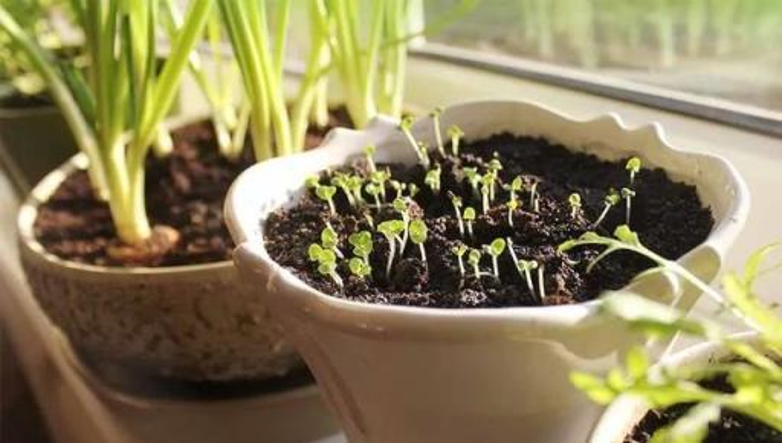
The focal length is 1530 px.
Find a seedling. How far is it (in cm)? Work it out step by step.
Position in the image: (391, 239)
Edge pixels: (388, 277), (393, 220)
Span in the image = √((393 - 388)² + (277 - 220)²) = 57 px
Physical span ≈ 1.9 cm
Depth = focal length · physical span / span in the image = 1530 · 1.9 / 57 = 51.0 cm
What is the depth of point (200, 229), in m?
0.695
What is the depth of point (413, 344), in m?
0.457
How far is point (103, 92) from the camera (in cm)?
67.2
